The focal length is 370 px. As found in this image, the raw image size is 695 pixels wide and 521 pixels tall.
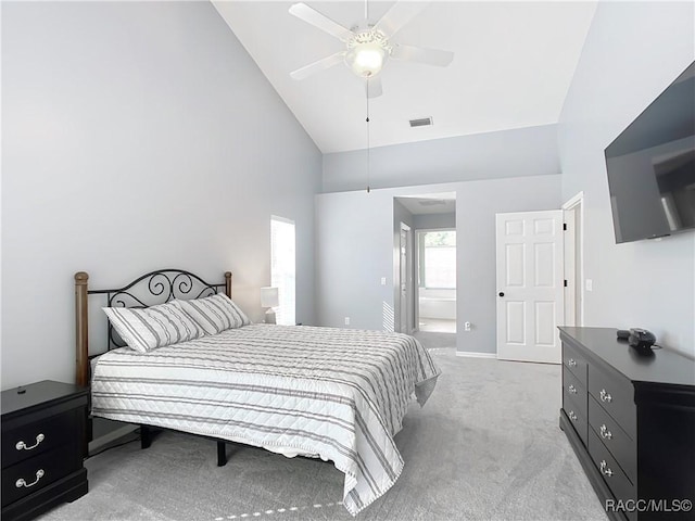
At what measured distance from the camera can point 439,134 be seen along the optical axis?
592 cm

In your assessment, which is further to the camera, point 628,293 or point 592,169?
point 592,169

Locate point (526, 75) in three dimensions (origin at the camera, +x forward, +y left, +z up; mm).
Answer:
(4625, -2236, 2318)

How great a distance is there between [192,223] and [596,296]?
4.05m

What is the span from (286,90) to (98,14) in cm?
273

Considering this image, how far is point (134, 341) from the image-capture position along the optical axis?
2682 millimetres

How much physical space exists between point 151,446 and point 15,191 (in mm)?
1956

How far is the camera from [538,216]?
504cm

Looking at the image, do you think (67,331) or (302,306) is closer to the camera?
(67,331)

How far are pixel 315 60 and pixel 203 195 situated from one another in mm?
2314

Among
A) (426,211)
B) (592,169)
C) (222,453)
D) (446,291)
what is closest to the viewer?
(222,453)

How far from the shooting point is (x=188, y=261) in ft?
12.1

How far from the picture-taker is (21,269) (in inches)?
91.8

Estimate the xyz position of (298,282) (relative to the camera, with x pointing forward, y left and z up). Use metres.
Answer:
(5.79, 0.77, -0.35)

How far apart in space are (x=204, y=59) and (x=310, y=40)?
1274mm

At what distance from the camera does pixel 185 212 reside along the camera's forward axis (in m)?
3.64

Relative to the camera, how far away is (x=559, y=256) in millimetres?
4922

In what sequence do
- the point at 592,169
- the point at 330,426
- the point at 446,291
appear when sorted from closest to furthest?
1. the point at 330,426
2. the point at 592,169
3. the point at 446,291

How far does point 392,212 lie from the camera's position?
5871mm

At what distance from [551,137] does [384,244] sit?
2911 millimetres

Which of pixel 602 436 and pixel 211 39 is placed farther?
pixel 211 39

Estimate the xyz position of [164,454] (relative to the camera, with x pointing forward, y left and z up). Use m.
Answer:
(2.61, 1.29, -1.37)

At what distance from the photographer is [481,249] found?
5398 mm
